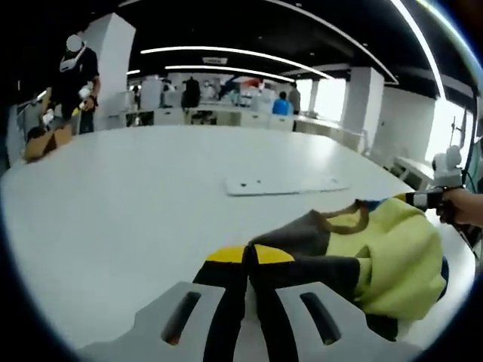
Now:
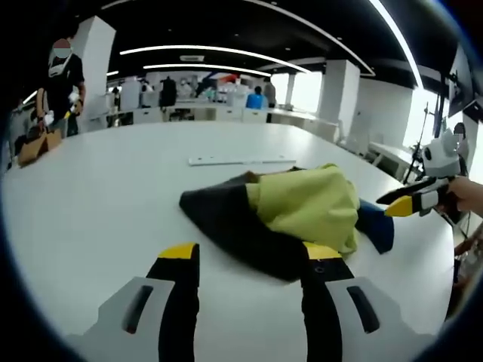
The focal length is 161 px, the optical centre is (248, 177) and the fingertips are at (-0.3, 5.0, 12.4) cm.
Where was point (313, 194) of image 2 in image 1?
[415, 263]
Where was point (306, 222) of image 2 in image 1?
[406, 301]
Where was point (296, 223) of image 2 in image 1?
[399, 303]
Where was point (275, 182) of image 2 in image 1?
[385, 256]
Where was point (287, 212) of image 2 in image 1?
[390, 289]
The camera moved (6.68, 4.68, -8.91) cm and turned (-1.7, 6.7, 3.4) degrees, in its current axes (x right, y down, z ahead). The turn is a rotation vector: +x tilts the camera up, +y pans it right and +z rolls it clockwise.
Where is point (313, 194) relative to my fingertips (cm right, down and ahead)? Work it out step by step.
Match in image 1: (415, 263)
Lens distortion: too large to triangulate
Estimated depth ≈ 16.7 cm
Right of the camera ≈ 7.3 cm
Down from the camera ≈ 1.9 cm
From the fingertips = (right, down, depth) − fingertips = (7.3, 1.9, 16.7) − (-0.3, 5.0, 12.4) = (7.6, -3.1, 4.3) cm
Between the fingers? no
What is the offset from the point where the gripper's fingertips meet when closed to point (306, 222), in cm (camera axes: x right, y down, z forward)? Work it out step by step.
Match in image 1: (406, 301)
Lens distortion: too large to triangulate
Estimated depth ≈ 15.2 cm
Right of the camera ≈ 5.9 cm
Down from the camera ≈ 4.6 cm
From the fingertips = (right, down, depth) − fingertips = (5.9, 4.6, 15.2) − (-0.3, 5.0, 12.4) = (6.2, -0.4, 2.8) cm
Between the fingers? no
